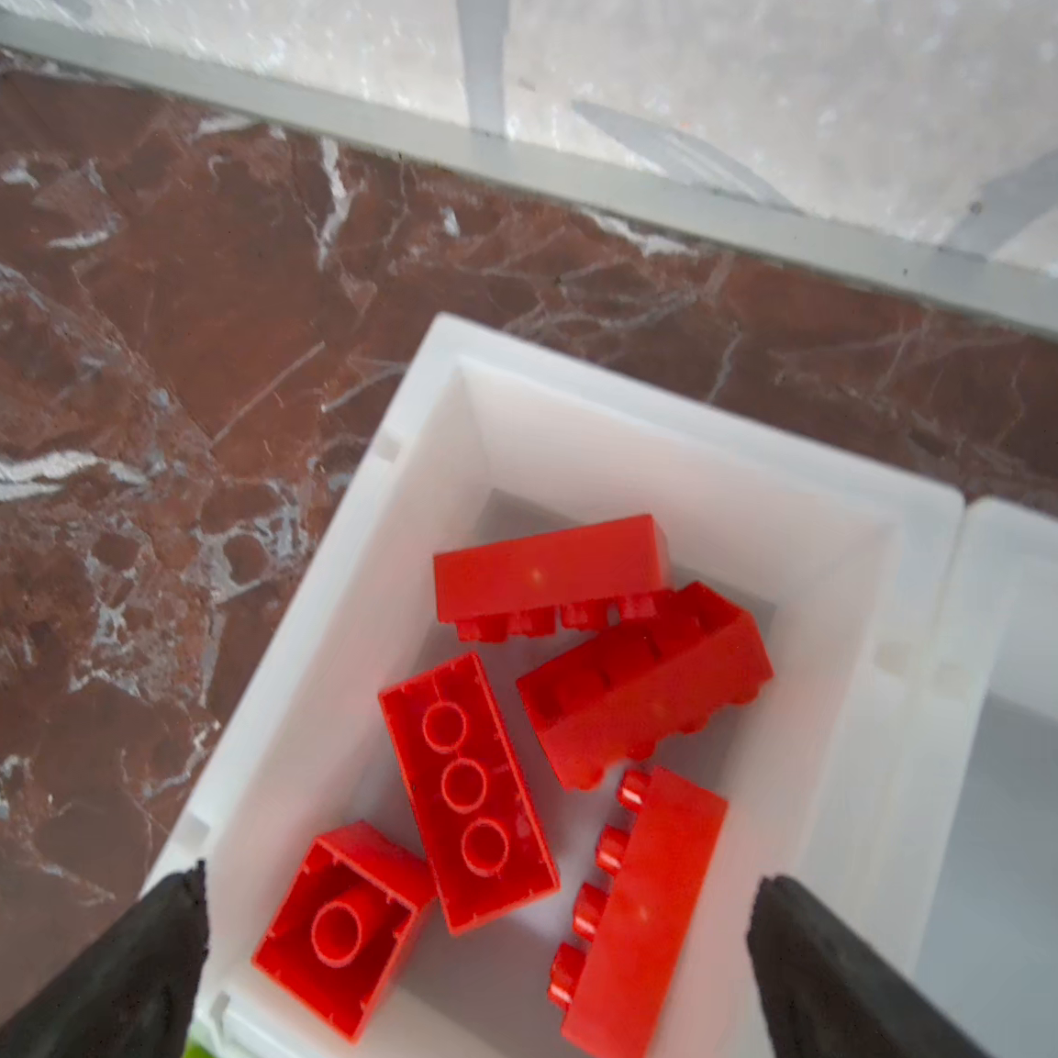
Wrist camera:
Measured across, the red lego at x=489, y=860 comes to 3.1 cm.
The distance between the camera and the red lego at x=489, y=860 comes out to 16.5 cm.
